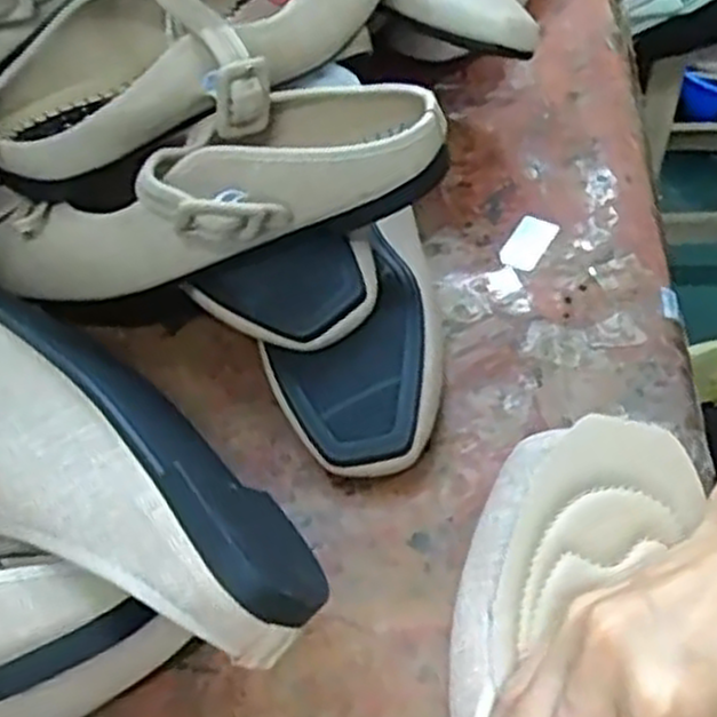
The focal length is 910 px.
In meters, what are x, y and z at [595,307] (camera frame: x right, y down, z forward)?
(0.119, -0.026, 0.453)

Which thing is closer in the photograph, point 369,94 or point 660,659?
point 660,659

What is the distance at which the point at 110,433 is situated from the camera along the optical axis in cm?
31.6

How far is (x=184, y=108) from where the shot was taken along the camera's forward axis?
0.404 metres

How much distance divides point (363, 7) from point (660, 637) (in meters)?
0.335

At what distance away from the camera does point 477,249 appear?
49.2cm

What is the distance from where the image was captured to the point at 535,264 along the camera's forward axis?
48.0 centimetres

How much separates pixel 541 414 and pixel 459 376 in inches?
1.69

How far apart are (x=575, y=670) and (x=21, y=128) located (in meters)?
0.335

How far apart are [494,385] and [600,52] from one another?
0.960 feet

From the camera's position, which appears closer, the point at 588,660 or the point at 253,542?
the point at 588,660

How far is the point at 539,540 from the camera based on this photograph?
1.058 feet

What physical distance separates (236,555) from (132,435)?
0.203ft

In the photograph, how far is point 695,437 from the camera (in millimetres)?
403

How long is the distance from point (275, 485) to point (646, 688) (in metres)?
0.200

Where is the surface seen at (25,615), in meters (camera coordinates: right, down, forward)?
(-0.107, 0.083, 0.293)

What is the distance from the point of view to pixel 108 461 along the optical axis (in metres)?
0.307

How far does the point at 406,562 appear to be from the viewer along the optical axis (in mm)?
373

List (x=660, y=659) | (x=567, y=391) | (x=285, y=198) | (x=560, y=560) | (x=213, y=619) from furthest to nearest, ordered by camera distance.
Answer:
(x=567, y=391) > (x=285, y=198) > (x=560, y=560) > (x=213, y=619) > (x=660, y=659)

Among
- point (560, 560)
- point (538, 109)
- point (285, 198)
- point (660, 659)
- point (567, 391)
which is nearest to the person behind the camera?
point (660, 659)

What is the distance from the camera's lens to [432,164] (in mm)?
384

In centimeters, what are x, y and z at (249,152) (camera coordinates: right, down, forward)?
(-4.5, -8.5, 37.7)

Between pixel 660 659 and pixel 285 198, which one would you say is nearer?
pixel 660 659
